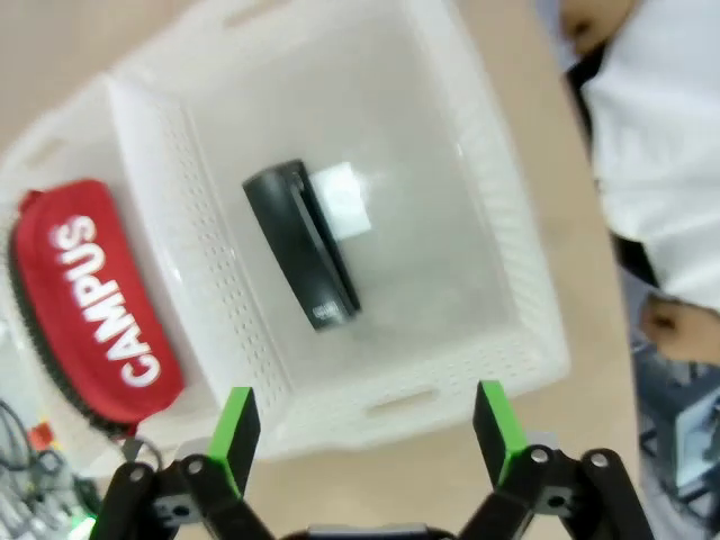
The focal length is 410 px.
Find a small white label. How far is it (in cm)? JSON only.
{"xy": [343, 198], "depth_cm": 28.9}
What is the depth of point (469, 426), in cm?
30.9
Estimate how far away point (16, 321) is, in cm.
28.3
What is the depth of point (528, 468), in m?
0.087
